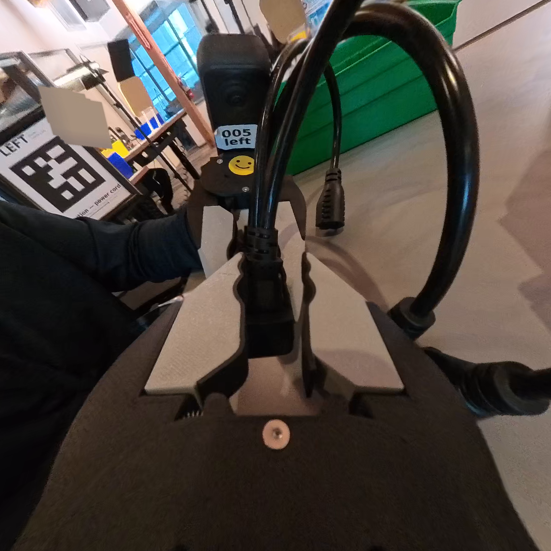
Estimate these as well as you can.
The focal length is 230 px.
Depth to the surface at (529, 490), please. Answer in a sentence.
=> That's 3.9 inches.
I want to know how far the surface at (426, 8) is from the surface at (385, 135). Tell me briefly.
=> ~6.3 inches
If I'm looking through this camera, how far away is the surface at (480, 69)? Answer in a sentence.
=> That's 13.3 inches.
Does the surface at (385, 135) appear deeper in the image than the surface at (314, 235)? (Y/N)
=> Y
Camera distance of the surface at (181, 247)? Answer in a sentence.
=> It's roughly 13.4 inches from the lens.
